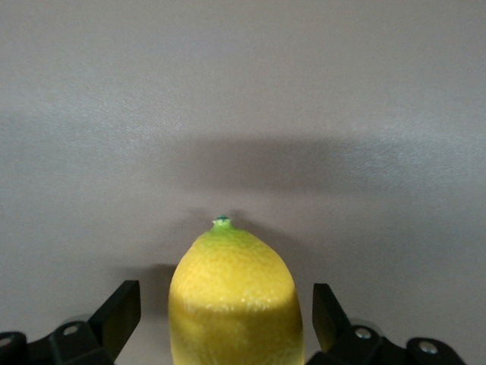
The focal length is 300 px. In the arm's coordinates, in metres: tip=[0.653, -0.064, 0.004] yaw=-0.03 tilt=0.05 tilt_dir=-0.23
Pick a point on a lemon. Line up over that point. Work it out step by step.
Lemon: pixel (235, 309)
Going straight down, the gripper lands at: (226, 297)
Error right in the picture ≈ 0.004 m
Error up in the picture ≈ 0.017 m (as if seen from straight overhead; perspective puts the point's pixel below the landing spot)
Picture right, in the arm's axes = (cos(yaw), sin(yaw)) = (cos(-0.03), sin(-0.03)) = (1.000, -0.030)
Picture up, in the arm's axes = (-sin(yaw), cos(yaw)) = (0.030, 1.000)
Move = error right × picture right + error up × picture up = 0.004 × (1.000, -0.030) + 0.017 × (0.030, 1.000) = (0.005, 0.017) m
Goal = tip + move = (0.653, -0.064) + (0.005, 0.017) = (0.658, -0.047) m
Distance to move = √(0.005² + 0.017²) = 0.018 m
Lined up already (within 0.02 m)? 0.018 < 0.02, so yes
